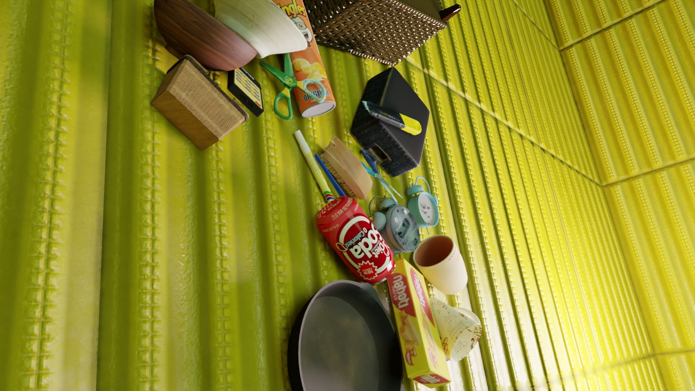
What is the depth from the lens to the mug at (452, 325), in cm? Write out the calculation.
Opposite edges: (437, 298), (454, 360)
True size across the line of sight ≈ 11.8 cm
Apparent size = √((454 - 437)² + (360 - 298)²) = 64 px
Focal length ≈ 500 px
Depth = focal length × true size / apparent size = 500 × 11.8 / 64 = 92.2 cm
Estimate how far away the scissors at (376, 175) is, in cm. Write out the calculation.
Opposite edges: (361, 152), (397, 202)
True size across the line of sight ≈ 11.8 cm
Apparent size = √((397 - 361)² + (202 - 152)²) = 62 px
Depth = focal length × true size / apparent size = 500 × 11.8 / 62 = 95.2 cm
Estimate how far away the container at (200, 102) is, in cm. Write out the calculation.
Opposite edges: (166, 73), (227, 134)
True size across the line of sight ≈ 11.4 cm
Apparent size = √((227 - 166)² + (134 - 73)²) = 86 px
Depth = focal length × true size / apparent size = 500 × 11.4 / 86 = 66.3 cm
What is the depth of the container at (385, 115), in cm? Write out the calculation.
Opposite edges: (364, 90), (420, 161)
True size across the line of sight ≈ 18.7 cm
Apparent size = √((420 - 364)² + (161 - 90)²) = 90 px
Depth = focal length × true size / apparent size = 500 × 18.7 / 90 = 103.9 cm
